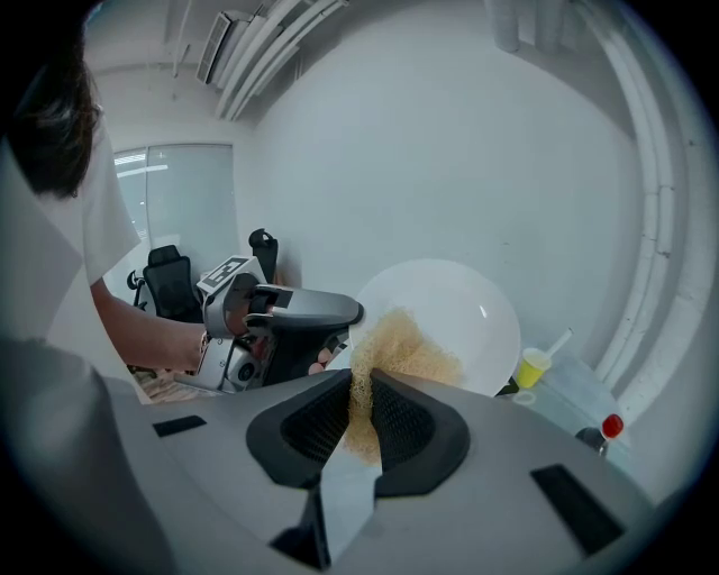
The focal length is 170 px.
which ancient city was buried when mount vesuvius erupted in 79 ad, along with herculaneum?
pompeii
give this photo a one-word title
gripping
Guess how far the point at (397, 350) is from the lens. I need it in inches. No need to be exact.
5 inches
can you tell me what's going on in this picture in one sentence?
a gripper is holding a clump of tan, stringy stuff that looks like dry noodles over a round bowl or plate, with another hand-held gripper device next to it.
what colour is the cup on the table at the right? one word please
yellow
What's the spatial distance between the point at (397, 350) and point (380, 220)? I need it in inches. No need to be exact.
36 inches
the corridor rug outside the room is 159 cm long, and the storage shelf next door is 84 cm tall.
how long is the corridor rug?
159 cm
